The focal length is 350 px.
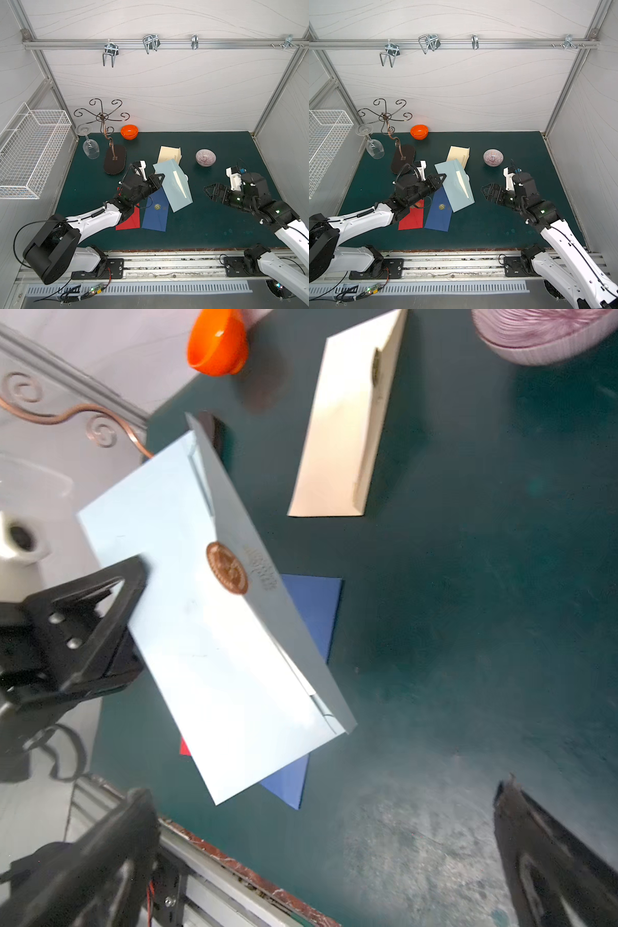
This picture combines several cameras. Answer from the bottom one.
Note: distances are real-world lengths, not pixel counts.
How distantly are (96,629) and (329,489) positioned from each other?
0.267m

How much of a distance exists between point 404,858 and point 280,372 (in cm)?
55.8

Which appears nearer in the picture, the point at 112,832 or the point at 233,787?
the point at 112,832

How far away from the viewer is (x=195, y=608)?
22.2 cm

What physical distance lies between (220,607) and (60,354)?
0.750 metres

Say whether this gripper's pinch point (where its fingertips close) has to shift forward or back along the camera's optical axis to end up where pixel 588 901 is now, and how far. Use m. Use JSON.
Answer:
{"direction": "back", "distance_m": 0.033}

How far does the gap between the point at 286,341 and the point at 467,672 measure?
0.493m

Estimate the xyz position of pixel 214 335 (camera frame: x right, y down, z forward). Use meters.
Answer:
(-0.145, -0.407, 0.532)

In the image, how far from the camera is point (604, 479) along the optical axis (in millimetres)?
226

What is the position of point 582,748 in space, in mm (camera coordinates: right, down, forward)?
(171, 76, 212)

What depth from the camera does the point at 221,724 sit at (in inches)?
8.55

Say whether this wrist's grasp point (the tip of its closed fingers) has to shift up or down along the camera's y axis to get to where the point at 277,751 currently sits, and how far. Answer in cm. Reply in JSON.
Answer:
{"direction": "down", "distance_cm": 2.6}

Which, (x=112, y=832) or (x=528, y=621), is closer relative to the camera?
(x=112, y=832)

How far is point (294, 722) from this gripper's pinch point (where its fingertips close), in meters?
0.113

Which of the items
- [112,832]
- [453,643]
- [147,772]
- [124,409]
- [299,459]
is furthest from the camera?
[124,409]

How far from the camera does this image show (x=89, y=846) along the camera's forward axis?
0.080m

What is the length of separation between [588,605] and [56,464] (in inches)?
33.39

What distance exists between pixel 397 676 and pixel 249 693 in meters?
0.142

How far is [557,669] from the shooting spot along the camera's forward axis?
0.227 m

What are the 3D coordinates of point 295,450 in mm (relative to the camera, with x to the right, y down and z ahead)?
(-16, -199, 438)

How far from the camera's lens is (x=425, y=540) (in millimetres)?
302

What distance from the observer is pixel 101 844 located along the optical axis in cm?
8.0

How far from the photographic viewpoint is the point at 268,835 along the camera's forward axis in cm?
36.2

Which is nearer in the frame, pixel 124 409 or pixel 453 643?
pixel 453 643

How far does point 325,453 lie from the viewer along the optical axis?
0.401 metres

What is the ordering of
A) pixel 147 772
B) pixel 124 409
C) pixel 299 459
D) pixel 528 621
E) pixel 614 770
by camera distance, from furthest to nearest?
pixel 124 409
pixel 147 772
pixel 299 459
pixel 528 621
pixel 614 770

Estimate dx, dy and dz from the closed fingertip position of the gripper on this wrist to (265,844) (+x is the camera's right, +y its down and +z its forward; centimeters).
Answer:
(-4.8, 16.8, 26.7)
